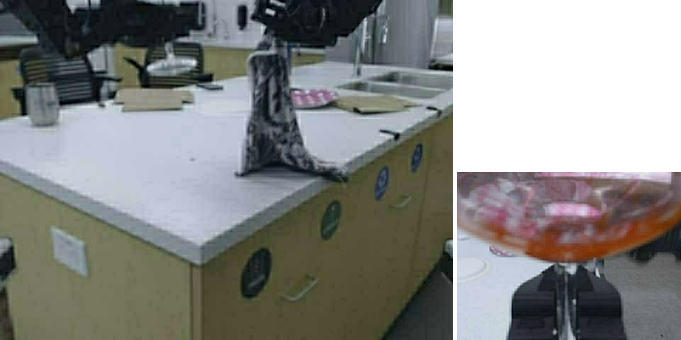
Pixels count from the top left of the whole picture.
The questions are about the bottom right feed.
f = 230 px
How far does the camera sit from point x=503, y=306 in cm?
64cm
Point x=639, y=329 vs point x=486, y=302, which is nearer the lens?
Point x=486, y=302
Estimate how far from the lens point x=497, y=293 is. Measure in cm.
70cm
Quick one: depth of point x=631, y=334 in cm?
167cm
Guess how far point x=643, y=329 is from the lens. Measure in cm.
171cm
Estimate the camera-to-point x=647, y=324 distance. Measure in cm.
174cm
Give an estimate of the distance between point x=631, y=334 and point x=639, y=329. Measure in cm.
8cm
